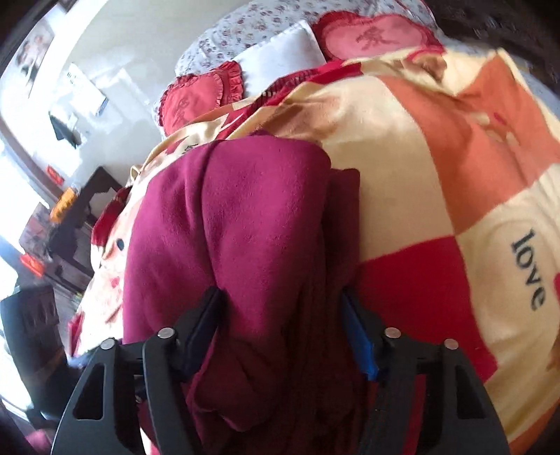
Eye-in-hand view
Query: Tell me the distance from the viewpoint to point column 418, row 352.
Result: 6.2 centimetres
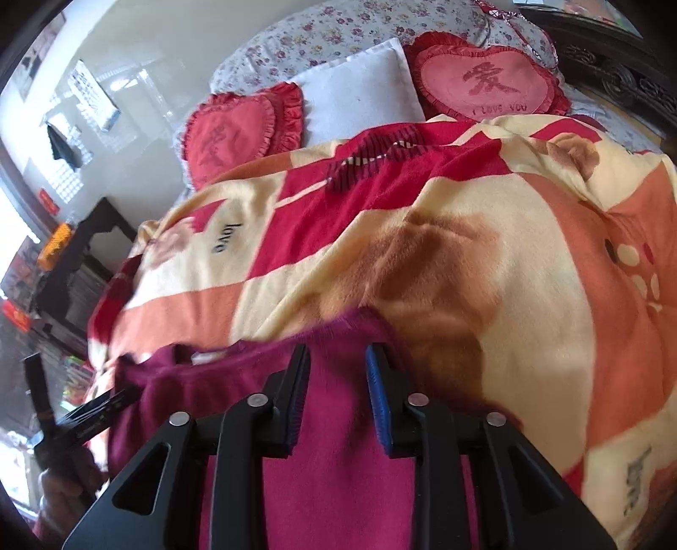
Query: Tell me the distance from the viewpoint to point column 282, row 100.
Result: 49.8 centimetres
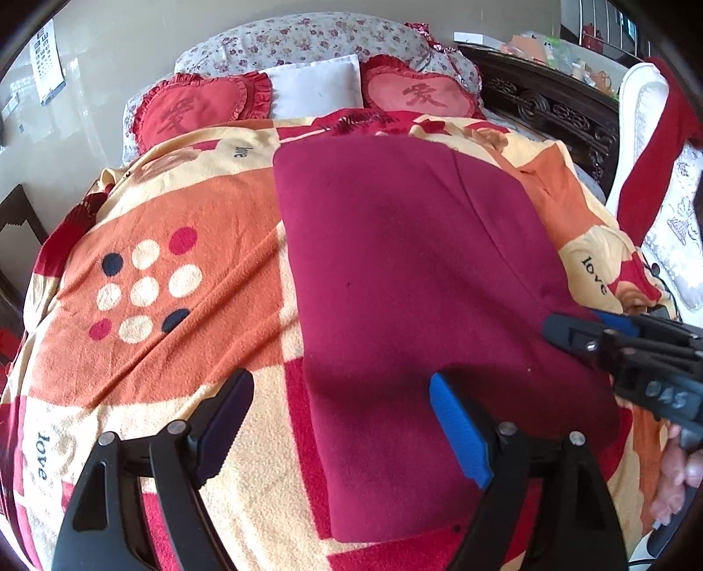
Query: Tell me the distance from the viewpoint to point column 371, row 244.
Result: 14.0 centimetres
